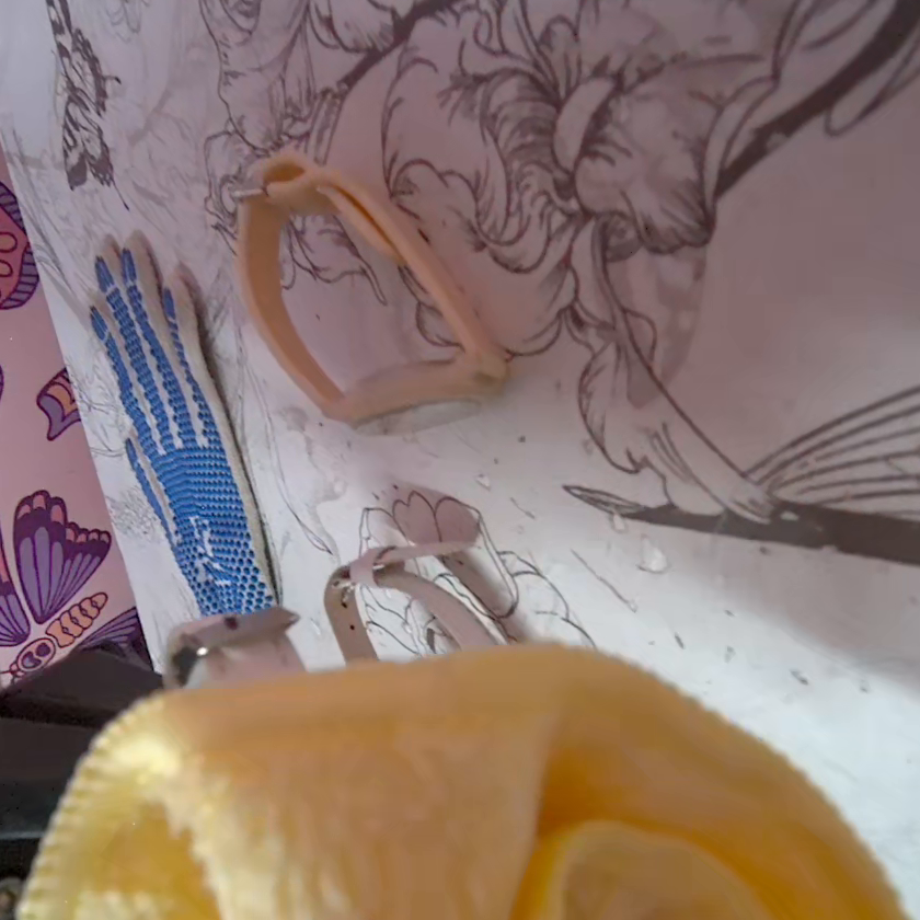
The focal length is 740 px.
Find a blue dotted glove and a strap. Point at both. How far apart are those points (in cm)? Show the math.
Blue dotted glove: at (196, 486), depth ≈ 32.9 cm
Strap: at (415, 394), depth ≈ 15.3 cm
Gap in the image plane ≈ 9.2 cm
Depth gap = 32.9 - 15.3 = 17.6 cm
Distance = √(gap in the image plane² + depth gap²) = √(9.2² + 17.6²) = 19.9 cm
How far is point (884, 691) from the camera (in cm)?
12.3
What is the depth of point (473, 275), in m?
0.162
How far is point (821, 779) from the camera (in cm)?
13.9
